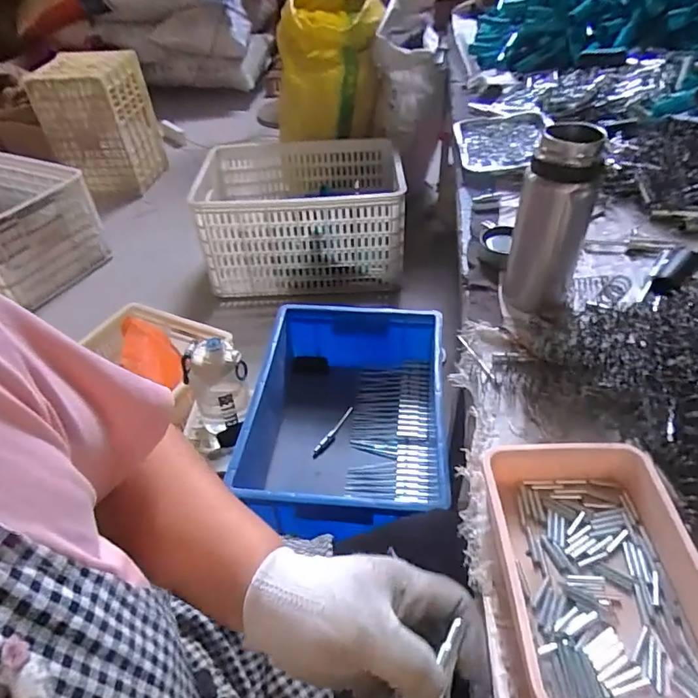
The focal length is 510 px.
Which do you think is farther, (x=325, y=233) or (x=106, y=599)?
(x=325, y=233)

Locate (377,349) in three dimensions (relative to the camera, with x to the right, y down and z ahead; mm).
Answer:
(55, 2, 984)

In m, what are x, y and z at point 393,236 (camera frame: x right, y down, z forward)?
(0.135, -0.342, 1.550)

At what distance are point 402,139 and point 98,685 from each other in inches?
79.45

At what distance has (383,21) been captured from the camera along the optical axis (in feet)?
5.537

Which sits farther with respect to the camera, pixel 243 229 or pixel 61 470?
pixel 243 229

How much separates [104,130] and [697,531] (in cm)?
243.4

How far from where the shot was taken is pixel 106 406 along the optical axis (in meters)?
0.319

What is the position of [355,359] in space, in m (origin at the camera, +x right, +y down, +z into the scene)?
(0.014, 0.020, 1.002)

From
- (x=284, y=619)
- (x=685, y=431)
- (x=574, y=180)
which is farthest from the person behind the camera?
(x=574, y=180)

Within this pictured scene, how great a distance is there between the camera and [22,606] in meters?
0.201

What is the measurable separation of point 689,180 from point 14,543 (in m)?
0.954

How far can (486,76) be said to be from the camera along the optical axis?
1269 mm

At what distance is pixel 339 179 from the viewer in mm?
1847

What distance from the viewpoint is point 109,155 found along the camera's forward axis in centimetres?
222.7

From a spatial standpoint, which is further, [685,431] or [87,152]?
[87,152]

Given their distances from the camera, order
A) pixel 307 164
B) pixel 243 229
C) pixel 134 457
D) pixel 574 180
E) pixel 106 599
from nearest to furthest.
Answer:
pixel 106 599
pixel 134 457
pixel 574 180
pixel 243 229
pixel 307 164

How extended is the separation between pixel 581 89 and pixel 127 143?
1.882m

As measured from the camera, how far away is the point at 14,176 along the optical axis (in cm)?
192.0

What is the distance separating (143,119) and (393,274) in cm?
151.1

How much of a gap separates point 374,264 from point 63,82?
4.944 ft

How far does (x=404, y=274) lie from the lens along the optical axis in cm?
174.1

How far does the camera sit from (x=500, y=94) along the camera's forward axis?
123.8cm
